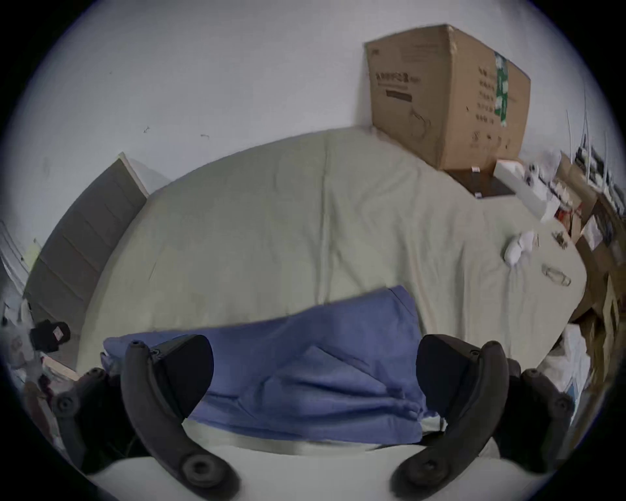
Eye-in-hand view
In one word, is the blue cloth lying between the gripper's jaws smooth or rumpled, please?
Rumpled
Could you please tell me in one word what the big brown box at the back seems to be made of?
Cardboard
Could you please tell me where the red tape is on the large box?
The tape is green, not red.
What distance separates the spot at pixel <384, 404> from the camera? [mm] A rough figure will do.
160 mm
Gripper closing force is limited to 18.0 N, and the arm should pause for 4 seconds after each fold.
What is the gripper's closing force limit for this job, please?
18.0 N
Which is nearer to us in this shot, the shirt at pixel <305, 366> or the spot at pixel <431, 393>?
the spot at pixel <431, 393>
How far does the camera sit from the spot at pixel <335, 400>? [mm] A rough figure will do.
171 mm
